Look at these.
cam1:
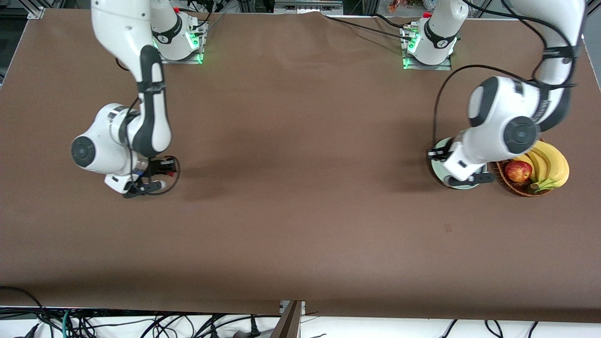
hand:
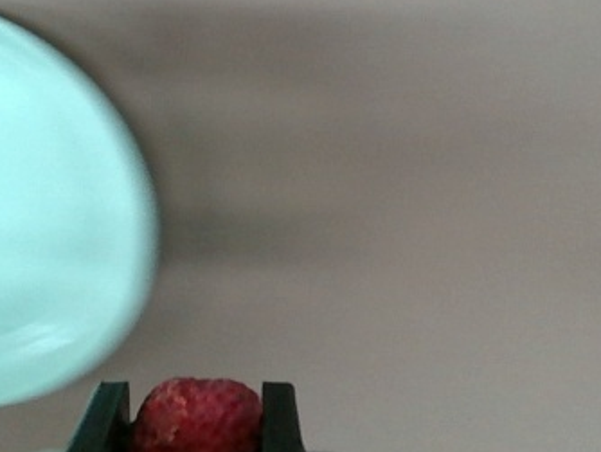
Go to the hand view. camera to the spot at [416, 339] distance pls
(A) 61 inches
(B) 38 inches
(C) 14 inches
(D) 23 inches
(C) 14 inches
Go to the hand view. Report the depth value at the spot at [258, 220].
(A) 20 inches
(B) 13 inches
(B) 13 inches
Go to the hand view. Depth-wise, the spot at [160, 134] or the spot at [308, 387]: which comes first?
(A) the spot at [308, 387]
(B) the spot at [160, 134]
(B) the spot at [160, 134]
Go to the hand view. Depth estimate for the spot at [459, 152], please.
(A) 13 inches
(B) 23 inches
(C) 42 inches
(A) 13 inches
